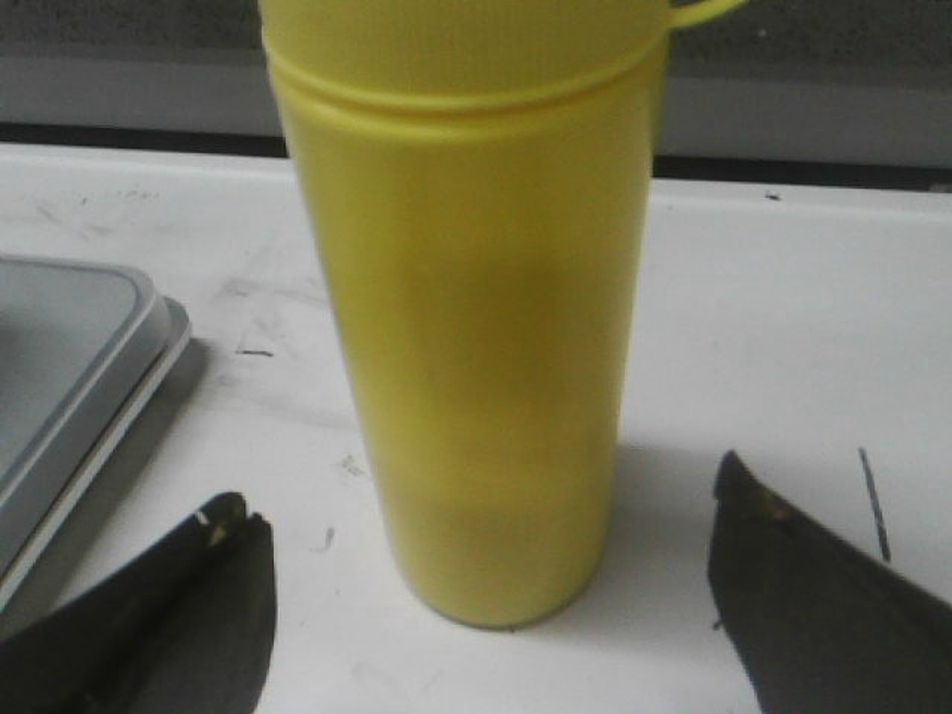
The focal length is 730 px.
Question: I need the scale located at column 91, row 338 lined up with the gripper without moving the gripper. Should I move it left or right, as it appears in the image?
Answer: Right

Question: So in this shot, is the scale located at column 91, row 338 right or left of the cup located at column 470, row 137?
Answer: Left

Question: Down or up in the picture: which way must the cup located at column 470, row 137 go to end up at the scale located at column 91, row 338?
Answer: Down

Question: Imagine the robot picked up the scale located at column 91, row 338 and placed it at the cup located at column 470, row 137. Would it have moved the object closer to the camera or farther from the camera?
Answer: Closer

